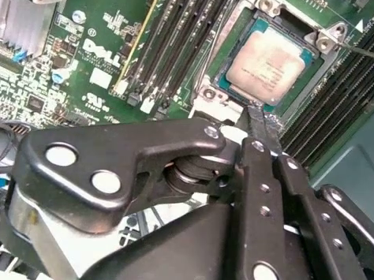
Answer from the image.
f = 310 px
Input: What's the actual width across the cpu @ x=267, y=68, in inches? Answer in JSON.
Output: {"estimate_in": 1.7}
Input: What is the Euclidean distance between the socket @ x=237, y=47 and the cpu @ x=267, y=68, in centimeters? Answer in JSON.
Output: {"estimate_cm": 2.4}
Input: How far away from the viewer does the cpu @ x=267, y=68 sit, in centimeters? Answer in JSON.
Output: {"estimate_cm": 21.0}
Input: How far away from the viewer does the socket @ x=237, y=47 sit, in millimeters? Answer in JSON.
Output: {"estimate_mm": 208}
